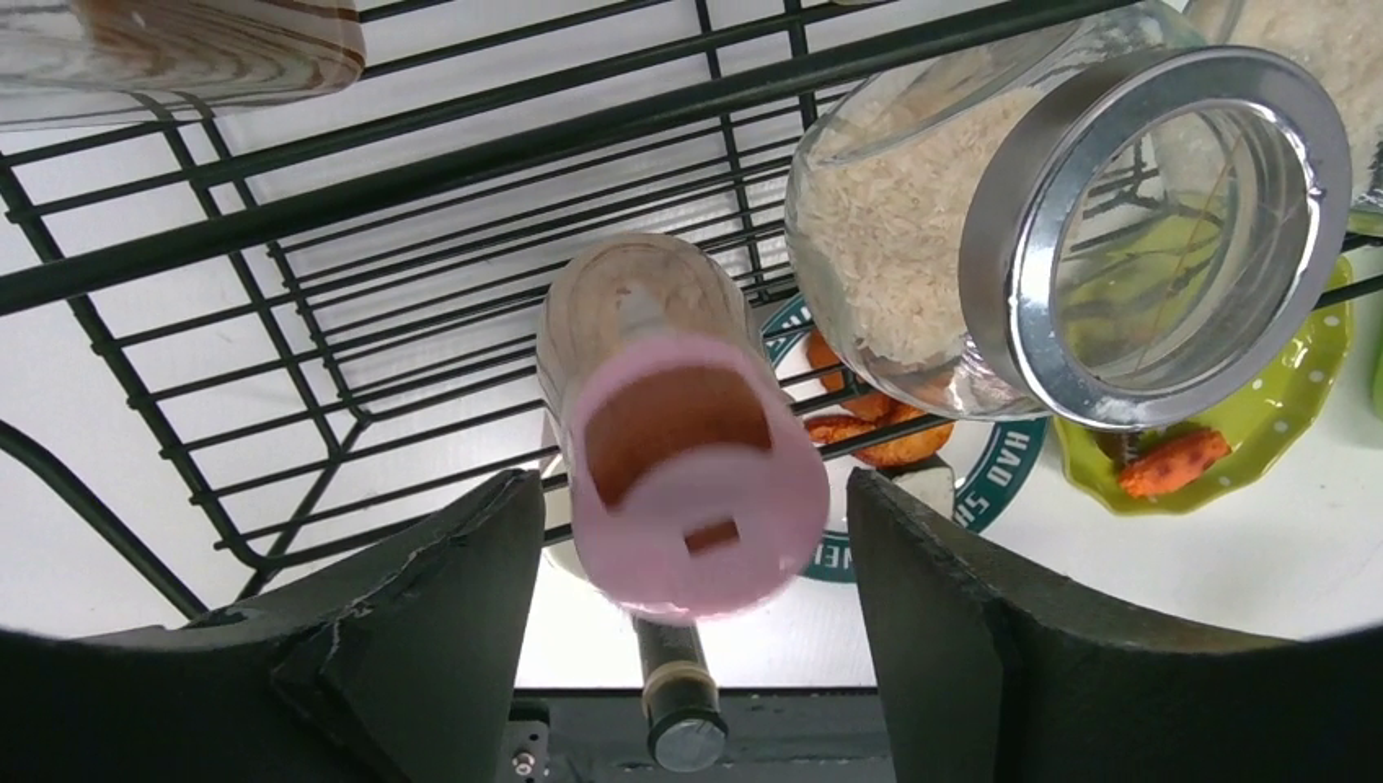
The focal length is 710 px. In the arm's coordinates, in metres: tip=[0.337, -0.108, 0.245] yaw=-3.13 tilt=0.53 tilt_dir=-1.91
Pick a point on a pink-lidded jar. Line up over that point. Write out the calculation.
Pink-lidded jar: pixel (693, 460)
Spot straight below the gripper: (693, 486)
Offset right in the image ≈ -0.005 m
Offset up in the image ≈ 0.020 m
Image right, in the arm's axes = (cos(yaw), sin(yaw)) = (cos(-3.13), sin(-3.13)) = (-1.000, -0.012)
Image up, in the arm's axes = (-sin(yaw), cos(yaw)) = (0.012, -1.000)
Move = offset right * image right + offset up * image up = -0.005 * (-1.000, -0.012) + 0.020 * (0.012, -1.000) = (0.005, -0.020) m
New position = tip + move = (0.337, -0.108) + (0.005, -0.020) = (0.342, -0.128) m
Distance to move = sqrt(0.005^2 + (-0.020)^2) = 0.021 m
Lined up already (within 0.02 m)? 0.021 >= 0.02, so no
